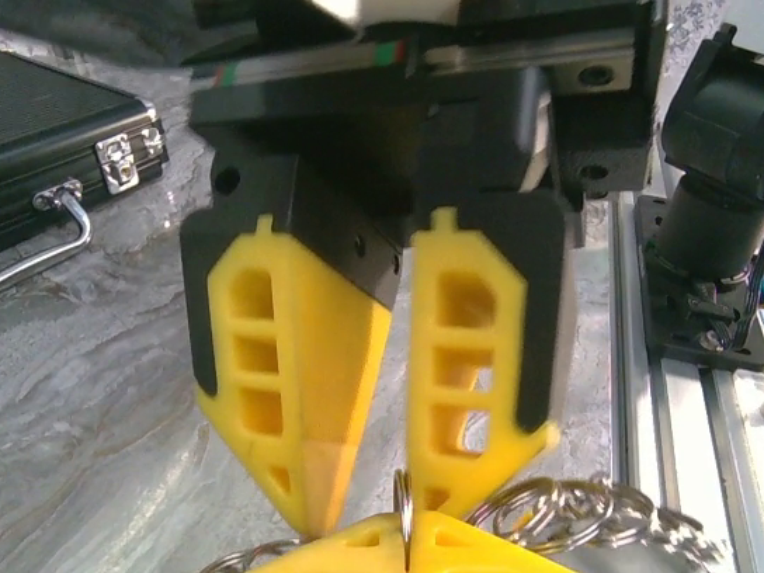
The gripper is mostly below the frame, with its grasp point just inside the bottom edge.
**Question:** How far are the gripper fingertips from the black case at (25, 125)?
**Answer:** approx 423 millimeters

